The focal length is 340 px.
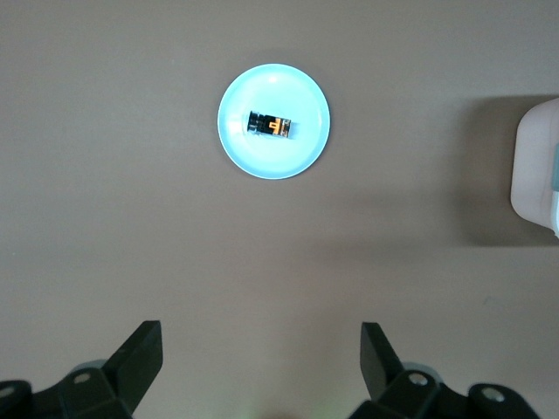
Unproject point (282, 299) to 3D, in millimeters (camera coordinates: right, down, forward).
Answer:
(0, 161, 629)

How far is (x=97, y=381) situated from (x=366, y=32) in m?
0.595

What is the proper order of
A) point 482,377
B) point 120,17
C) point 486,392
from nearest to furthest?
1. point 486,392
2. point 120,17
3. point 482,377

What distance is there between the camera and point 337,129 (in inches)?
22.61

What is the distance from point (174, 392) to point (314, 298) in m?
0.342

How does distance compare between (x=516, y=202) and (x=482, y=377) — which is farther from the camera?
(x=482, y=377)

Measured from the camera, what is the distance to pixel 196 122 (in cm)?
57.8

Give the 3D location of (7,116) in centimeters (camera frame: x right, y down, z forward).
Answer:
(-47.9, -16.9, 58.5)

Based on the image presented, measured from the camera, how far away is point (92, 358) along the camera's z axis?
2.166ft

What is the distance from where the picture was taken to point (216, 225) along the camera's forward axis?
0.608 m

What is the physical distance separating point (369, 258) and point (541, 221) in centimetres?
26.7

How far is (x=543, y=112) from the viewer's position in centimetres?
49.8

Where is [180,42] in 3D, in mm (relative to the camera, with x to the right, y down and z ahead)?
(-169, -284, 557)

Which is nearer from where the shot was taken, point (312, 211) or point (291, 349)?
point (312, 211)

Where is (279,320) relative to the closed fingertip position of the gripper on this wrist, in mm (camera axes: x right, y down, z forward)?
(4, 140, 472)

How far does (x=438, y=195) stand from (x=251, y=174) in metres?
0.327

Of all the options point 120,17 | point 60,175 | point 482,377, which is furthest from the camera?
point 482,377

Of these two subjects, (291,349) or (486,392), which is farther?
(291,349)

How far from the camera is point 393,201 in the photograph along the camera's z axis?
59.2cm

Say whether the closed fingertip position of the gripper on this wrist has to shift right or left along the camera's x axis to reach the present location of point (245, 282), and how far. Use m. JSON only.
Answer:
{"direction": "left", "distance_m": 0.057}

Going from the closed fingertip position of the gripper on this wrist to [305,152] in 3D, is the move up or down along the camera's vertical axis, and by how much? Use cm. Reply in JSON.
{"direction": "up", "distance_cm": 16.6}

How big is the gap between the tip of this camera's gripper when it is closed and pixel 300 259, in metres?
0.453

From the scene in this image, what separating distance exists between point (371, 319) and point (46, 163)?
654mm

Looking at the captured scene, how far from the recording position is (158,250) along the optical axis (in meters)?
0.619

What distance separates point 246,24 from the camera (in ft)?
1.806

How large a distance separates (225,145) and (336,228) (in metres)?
0.240

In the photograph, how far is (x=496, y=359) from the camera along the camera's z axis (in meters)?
0.638
